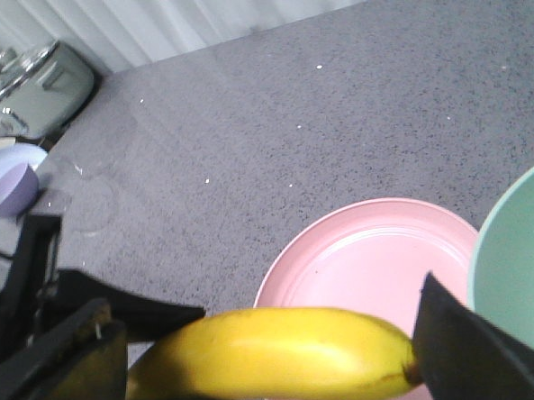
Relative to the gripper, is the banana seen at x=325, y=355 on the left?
No.
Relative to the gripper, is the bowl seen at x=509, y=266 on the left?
No.
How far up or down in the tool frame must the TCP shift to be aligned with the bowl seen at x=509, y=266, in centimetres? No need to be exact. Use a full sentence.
For the arm to point straight at the bowl seen at x=509, y=266, its up/down shift in gripper coordinates is 4 centimetres down.
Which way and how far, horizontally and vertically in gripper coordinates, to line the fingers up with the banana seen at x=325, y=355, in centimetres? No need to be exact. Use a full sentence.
The sideways and vertical offset from the gripper's axis to the banana seen at x=325, y=355 is 2 centimetres right and 4 centimetres down.
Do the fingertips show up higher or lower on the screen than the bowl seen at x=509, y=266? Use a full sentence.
The fingertips are lower in the picture.
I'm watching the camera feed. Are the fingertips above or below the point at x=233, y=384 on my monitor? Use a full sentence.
The fingertips appear above the point at x=233, y=384 in the photo.
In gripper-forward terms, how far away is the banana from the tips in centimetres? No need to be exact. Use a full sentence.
For the fingertips to be even with the banana, the arm must advance 4 centimetres.
